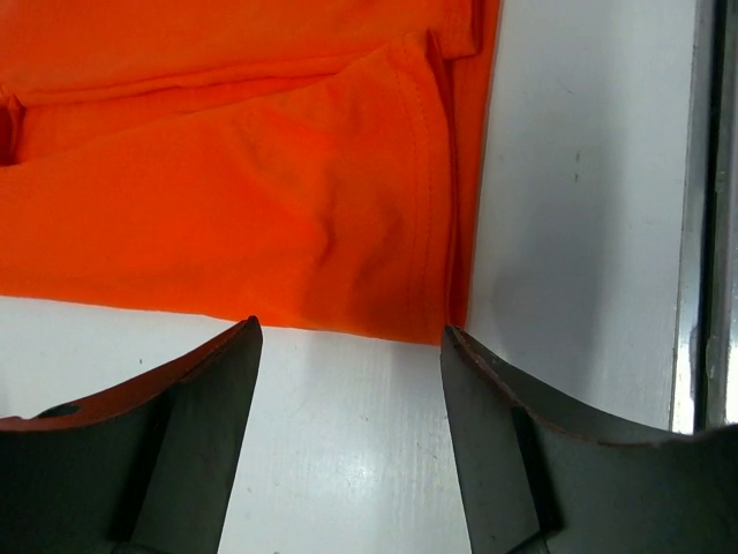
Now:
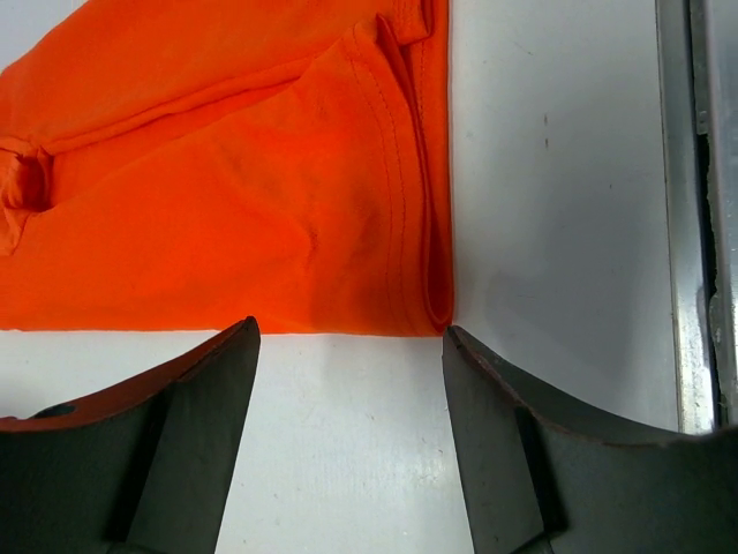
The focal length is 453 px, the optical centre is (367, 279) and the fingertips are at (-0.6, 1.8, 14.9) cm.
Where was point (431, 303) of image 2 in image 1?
[449, 314]
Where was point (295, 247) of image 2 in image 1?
[308, 242]
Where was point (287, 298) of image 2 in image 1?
[292, 292]
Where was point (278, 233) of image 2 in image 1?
[290, 226]
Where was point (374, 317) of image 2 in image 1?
[388, 322]
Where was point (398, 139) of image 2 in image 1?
[432, 152]
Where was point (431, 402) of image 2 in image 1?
[430, 407]
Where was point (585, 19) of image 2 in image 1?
[626, 70]
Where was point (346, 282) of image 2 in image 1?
[361, 283]
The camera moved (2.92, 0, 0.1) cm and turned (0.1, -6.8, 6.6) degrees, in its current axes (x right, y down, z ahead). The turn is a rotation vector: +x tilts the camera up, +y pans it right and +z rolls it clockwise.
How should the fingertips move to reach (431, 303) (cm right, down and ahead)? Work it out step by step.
In image 1: (449, 314)
Lens distortion: small
Corrected for the turn = (449, 314) rotated by (-0.1, 6.8, -6.6) degrees = (510, 303)
Shift in x = 510 − 431 = 79 px
Pixels from centre = 510 − 367 = 143 px
Depth = (focal length × move right − pixels from centre × move ahead) ÷ shift = (453 × 2.92 − 143 × 0.1) ÷ 79 = (1322.76 − 14.3) ÷ 79 = 1308.46 ÷ 79 = 16.6 cm
Right of the camera = (x − centre x) × depth ÷ focal length = (431 − 367) × 16.6 ÷ 453 = 2.3 cm
Down from the camera = (y − centre y) × depth ÷ focal length = (303 − 279) × 16.6 ÷ 453 = 0.9 cm
Offset = (right, down, depth) − fingertips = (2.3, 0.9, 16.6) − (-0.6, 1.8, 14.9) = (2.9, -0.9, 1.7) cm
Would closing now pinch that exact spot? no
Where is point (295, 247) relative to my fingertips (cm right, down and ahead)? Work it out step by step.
In image 1: (308, 242)
Lens distortion: small
Corrected for the turn = (308, 242) rotated by (-0.1, 6.8, -6.6) degrees = (358, 247)
Shift in x = 358 − 295 = 63 px
Pixels from centre = 358 − 367 = -9 px
Depth = (focal length × move right − pixels from centre × move ahead) ÷ shift = (453 × 2.92 − (-9) × 0.1) ÷ 63 = (1322.76 − (-0.9)) ÷ 63 = 1323.66 ÷ 63 = 21.0 cm
Right of the camera = (x − centre x) × depth ÷ focal length = (295 − 367) × 21.0 ÷ 453 = -3.3 cm
Down from the camera = (y − centre y) × depth ÷ focal length = (247 − 279) × 21.0 ÷ 453 = -1.5 cm
Offset = (right, down, depth) − fingertips = (-3.3, -1.5, 21.0) − (-0.6, 1.8, 14.9) = (-2.7, -3.3, 6.1) cm
Would closing now pinch that exact spot? no
